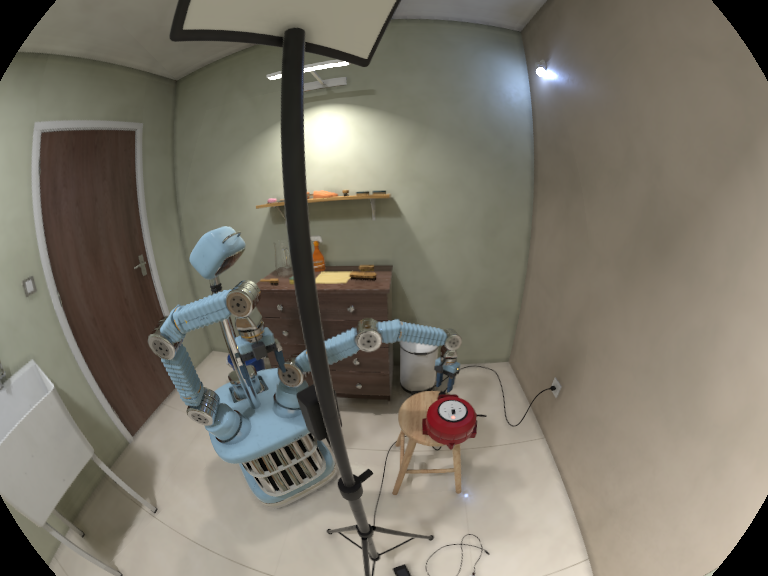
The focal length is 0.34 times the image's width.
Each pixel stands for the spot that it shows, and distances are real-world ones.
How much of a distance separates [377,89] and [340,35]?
147.5 centimetres

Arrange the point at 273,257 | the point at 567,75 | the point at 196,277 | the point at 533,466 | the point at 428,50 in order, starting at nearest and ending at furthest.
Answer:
1. the point at 567,75
2. the point at 533,466
3. the point at 428,50
4. the point at 273,257
5. the point at 196,277

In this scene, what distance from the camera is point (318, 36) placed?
151 mm

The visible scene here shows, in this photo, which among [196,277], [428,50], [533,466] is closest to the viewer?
[533,466]

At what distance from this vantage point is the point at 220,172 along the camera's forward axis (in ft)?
4.945

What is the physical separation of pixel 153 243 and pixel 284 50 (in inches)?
81.25

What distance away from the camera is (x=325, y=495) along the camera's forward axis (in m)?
0.970

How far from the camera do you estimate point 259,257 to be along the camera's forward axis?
1.726m

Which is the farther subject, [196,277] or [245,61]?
[196,277]

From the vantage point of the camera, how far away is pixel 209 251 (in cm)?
64.9

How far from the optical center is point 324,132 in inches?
54.89

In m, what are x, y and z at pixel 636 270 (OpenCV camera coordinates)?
(0.900, -0.062, 0.628)

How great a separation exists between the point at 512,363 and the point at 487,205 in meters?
1.197

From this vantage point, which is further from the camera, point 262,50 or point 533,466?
point 262,50

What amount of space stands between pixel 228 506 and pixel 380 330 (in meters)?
1.202

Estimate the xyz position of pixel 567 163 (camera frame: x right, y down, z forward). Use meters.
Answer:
(0.928, -0.630, 0.998)

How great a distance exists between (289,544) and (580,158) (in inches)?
85.80

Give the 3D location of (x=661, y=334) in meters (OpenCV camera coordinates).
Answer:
(0.890, 0.149, 0.494)

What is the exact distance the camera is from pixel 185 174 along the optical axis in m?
1.513

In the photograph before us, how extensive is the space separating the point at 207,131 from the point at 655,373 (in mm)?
2769

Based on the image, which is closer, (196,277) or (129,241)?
(129,241)

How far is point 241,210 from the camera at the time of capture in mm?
1606

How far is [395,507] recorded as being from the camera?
3.001 feet
